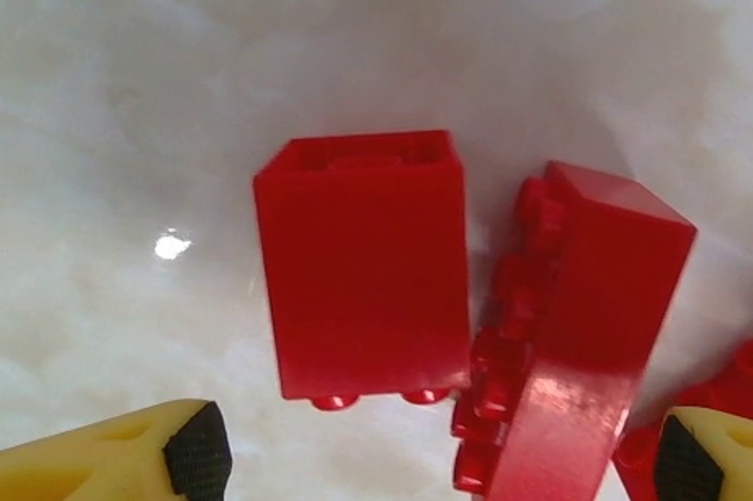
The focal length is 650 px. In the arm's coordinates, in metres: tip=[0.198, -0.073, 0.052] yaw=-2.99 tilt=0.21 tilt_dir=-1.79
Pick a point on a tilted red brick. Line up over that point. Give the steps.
Tilted red brick: at (577, 343)
Where the gripper would land: (434, 389)
Offset right in the picture ≈ 0.024 m
Offset up in the picture ≈ 0.006 m
Picture right, in the arm's axes = (cos(yaw), sin(yaw)) = (cos(-2.99), sin(-2.99)) = (-0.989, -0.151)
Picture up, in the arm's axes = (-sin(yaw), cos(yaw)) = (0.151, -0.989)
Move = offset right * picture right + offset up * picture up = 0.024 * (-0.989, -0.151) + 0.006 * (0.151, -0.989) = (-0.023, -0.010) m
New position = tip + move = (0.198, -0.073) + (-0.023, -0.010) = (0.175, -0.083) m
Distance to move = sqrt((-0.023)^2 + (-0.010)^2) = 0.025 m
Lined up before moving (within 0.02 m)? 0.025 >= 0.02, so no
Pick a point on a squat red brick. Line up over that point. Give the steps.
Squat red brick: at (361, 260)
Where the gripper would land: (434, 389)
Offset right in the picture ≈ -0.011 m
Offset up in the picture ≈ 0.023 m
Picture right, in the arm's axes = (cos(yaw), sin(yaw)) = (cos(-2.99), sin(-2.99)) = (-0.989, -0.151)
Picture up, in the arm's axes = (-sin(yaw), cos(yaw)) = (0.151, -0.989)
Move = offset right * picture right + offset up * picture up = -0.011 * (-0.989, -0.151) + 0.023 * (0.151, -0.989) = (0.014, -0.021) m
New position = tip + move = (0.198, -0.073) + (0.014, -0.021) = (0.212, -0.094) m
Distance to move = sqrt(0.014^2 + (-0.021)^2) = 0.025 m
Lined up before moving (within 0.02 m)? 0.025 >= 0.02, so no
